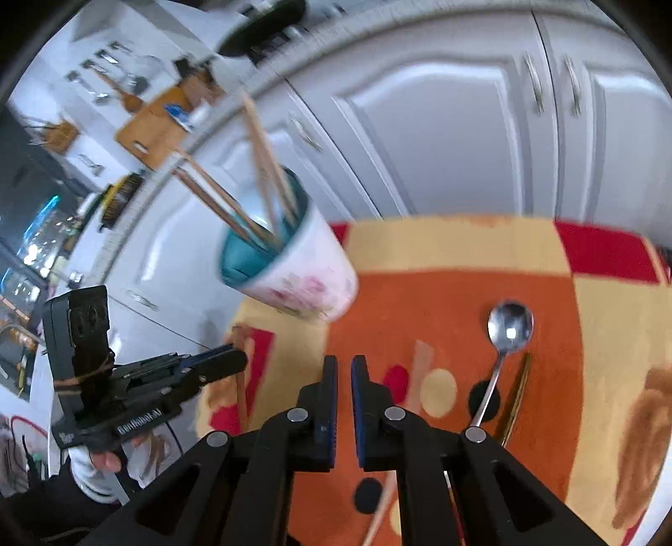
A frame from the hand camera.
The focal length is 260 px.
> Estimate how far the steel spoon at pixel (506, 332) lies from the cup at pixel (303, 273) in the physical scene.
7.0 in
> please estimate depth for the pale chopstick at pixel (422, 357)
8.6 in
> The pale chopstick at pixel (422, 357) and the dark utensil at pixel (519, 387): distance?
3.6 in
> How far away does the dark utensil at pixel (519, 387) sit from the point where this was shot?
6.3 in
> What's the camera's distance to the steel spoon at pixel (506, 332)?
6.9 in
> Depth estimate for the spot at pixel (426, 125), please.
14.5 in
